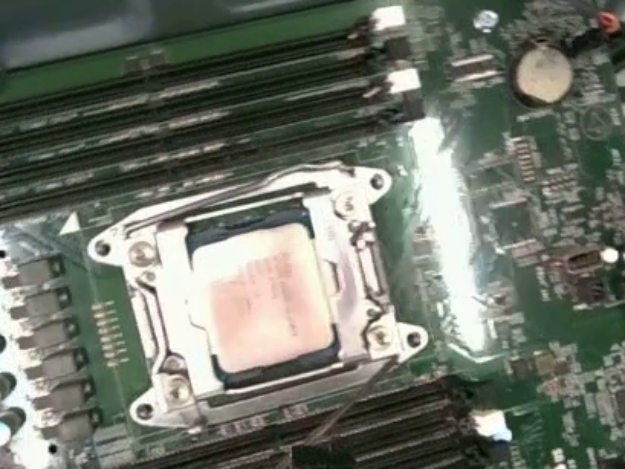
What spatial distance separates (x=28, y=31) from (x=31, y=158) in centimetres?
3.9

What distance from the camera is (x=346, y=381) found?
8.19 inches

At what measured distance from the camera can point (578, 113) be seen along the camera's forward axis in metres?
0.22

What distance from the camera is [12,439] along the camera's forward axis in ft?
0.64

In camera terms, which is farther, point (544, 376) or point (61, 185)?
point (544, 376)

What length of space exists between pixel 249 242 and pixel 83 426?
0.260 feet

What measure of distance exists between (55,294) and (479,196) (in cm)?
14.6

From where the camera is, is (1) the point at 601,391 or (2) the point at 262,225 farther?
(1) the point at 601,391

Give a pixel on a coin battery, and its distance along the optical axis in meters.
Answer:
(541, 72), 0.213 meters

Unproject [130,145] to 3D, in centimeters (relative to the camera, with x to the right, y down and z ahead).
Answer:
(-5.9, -2.9, 19.5)

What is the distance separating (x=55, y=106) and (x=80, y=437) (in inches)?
4.28

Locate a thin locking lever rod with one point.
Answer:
(349,404)

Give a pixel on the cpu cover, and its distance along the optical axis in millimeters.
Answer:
(361, 275), 204 millimeters

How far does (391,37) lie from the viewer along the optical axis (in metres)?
0.19

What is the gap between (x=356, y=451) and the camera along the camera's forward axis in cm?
20.3

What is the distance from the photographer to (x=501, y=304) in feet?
0.71

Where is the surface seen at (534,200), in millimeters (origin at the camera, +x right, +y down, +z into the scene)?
(79, -12, 219)

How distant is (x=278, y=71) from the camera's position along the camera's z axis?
203 millimetres

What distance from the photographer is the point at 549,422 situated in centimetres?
22.1
